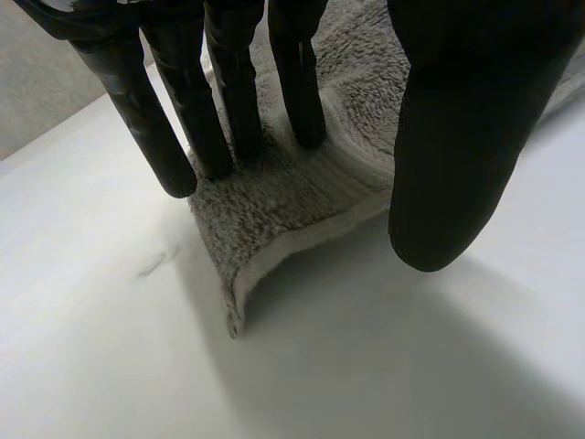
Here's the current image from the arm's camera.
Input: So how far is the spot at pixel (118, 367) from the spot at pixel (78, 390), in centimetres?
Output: ~2.0 centimetres
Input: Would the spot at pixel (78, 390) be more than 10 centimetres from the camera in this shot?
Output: yep
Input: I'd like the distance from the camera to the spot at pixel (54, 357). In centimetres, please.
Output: ~17.3 centimetres
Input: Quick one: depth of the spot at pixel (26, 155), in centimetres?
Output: ~53.7 centimetres
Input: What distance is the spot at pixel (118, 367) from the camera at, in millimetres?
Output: ~153 millimetres
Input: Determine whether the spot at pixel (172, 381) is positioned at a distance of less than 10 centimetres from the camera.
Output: nope
